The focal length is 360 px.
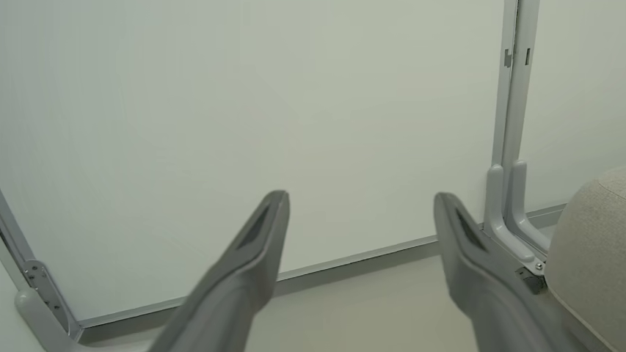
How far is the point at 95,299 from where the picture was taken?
0.747 metres

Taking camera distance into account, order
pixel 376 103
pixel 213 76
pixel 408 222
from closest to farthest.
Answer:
pixel 213 76, pixel 376 103, pixel 408 222

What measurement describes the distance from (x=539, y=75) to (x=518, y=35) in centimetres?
10.8

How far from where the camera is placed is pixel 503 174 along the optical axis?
821 mm

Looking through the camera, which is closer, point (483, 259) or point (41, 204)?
point (483, 259)

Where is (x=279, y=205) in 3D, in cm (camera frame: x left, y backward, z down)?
(0.9, -10.0, 0.8)

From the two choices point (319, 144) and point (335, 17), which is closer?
point (335, 17)

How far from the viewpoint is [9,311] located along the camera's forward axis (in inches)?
21.81

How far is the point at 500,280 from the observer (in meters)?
0.072

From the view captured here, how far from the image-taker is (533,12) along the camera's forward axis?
2.308 ft

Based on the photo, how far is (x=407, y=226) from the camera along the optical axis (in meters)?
0.837

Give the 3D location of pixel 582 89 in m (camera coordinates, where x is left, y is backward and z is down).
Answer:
(-0.639, -0.792, -0.207)

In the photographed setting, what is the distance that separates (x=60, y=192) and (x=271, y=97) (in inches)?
15.77

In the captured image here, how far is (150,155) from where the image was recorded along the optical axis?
666 mm

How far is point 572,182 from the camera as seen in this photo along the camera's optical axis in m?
0.892

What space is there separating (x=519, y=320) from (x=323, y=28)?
0.647 meters

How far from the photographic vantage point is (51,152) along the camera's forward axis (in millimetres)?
631

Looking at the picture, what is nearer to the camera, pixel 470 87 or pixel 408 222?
pixel 470 87

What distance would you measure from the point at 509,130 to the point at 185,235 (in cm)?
74.4

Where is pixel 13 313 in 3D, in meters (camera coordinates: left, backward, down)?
(0.448, -0.561, 0.207)

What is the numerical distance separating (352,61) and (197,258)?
1.633ft

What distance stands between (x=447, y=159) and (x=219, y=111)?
0.491 metres

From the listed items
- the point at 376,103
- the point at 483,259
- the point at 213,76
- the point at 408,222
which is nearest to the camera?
the point at 483,259
